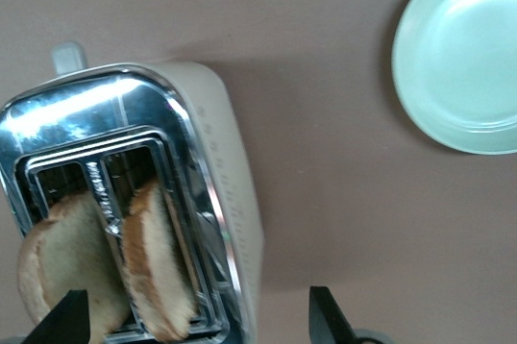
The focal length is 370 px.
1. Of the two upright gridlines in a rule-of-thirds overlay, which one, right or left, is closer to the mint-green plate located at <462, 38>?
right
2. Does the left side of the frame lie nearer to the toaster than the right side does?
yes
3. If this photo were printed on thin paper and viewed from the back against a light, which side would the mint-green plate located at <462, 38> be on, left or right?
left
